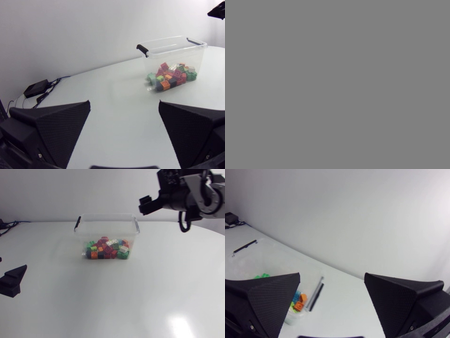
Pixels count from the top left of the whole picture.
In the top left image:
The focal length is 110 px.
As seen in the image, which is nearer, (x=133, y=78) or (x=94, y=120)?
(x=94, y=120)

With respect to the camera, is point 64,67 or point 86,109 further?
point 64,67

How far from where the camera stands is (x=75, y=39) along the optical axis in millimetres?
670

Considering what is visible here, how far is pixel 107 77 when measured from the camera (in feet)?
2.11

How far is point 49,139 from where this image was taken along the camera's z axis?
51 millimetres

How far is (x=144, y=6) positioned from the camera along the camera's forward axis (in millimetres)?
568

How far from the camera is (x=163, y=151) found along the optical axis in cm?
22.7

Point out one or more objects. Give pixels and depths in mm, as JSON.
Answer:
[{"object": "container", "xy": [176, 45], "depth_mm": 460}, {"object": "bricks", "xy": [169, 77], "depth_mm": 377}, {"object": "black box", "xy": [36, 87], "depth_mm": 681}]

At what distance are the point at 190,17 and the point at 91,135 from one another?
1.04 meters

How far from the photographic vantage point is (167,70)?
357mm

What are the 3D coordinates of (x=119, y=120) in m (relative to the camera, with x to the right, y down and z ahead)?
(0.025, 0.125, 0.365)

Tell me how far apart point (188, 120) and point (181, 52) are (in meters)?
0.33

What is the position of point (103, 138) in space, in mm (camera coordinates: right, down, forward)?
(-34, 175, 318)

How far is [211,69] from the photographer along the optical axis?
0.41 m

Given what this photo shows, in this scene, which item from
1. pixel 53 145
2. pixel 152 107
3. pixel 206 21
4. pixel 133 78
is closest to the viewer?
pixel 53 145

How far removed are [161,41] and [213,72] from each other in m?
0.34

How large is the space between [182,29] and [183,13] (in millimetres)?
143

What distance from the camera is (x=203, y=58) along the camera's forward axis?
0.52 m
